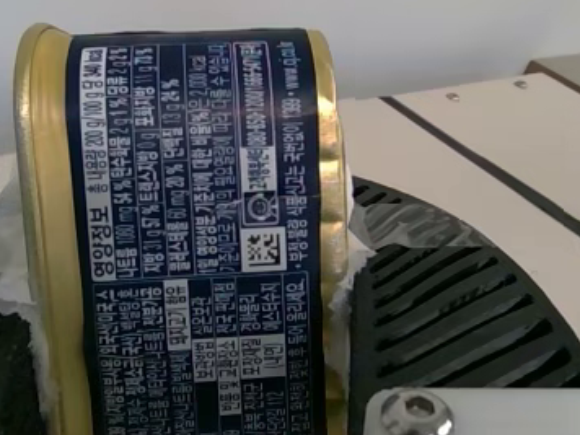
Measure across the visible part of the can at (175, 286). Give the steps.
Real size ≈ 4.7 cm
Opposite edges: (34, 301), (346, 268)
Size in the image = sqrt((346 - 34)^2 + (301 - 268)^2) = 314 px
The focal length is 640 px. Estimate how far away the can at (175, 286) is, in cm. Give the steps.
Distance = focal length * real size / size in the image = 640 * 4.7 / 314 = 9.6 cm
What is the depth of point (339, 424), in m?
0.10
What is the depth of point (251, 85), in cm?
9.6
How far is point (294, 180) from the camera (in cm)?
9.6
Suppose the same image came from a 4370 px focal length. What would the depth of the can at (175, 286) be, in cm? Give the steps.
Distance = focal length * real size / size in the image = 4370 * 4.7 / 314 = 65.4 cm
